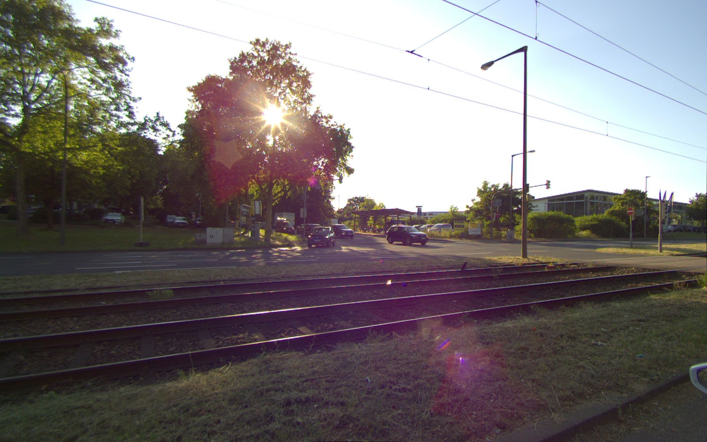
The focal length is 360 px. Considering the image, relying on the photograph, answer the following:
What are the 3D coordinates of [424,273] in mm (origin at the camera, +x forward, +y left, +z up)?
(11926, -2236, -1581)

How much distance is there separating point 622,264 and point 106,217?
164 ft

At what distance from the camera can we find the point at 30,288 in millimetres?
7649

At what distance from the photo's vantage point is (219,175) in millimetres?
30137

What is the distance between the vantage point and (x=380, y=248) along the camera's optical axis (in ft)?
80.7

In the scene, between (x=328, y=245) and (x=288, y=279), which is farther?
(x=328, y=245)

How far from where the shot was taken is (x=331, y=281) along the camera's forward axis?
400 inches

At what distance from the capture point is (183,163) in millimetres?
45561

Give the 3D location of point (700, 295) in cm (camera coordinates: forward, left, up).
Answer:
(720, -684, -137)

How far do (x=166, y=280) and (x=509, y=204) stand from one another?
4262cm

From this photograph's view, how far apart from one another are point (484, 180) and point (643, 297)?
43.7 meters

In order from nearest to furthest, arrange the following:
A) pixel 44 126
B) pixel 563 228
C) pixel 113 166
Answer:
1. pixel 44 126
2. pixel 113 166
3. pixel 563 228

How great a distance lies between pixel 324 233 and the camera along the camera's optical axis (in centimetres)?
2877

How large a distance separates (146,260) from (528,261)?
1630 cm

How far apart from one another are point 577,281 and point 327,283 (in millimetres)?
7210

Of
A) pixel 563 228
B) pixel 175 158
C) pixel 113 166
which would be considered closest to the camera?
pixel 113 166

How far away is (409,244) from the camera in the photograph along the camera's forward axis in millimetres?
27901

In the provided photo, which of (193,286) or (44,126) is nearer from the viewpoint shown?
(193,286)

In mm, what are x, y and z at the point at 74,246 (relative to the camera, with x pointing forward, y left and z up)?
(21625, 16809, -1322)

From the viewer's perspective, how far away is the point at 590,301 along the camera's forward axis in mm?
6751

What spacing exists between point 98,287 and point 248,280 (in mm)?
3300

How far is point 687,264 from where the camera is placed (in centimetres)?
1468
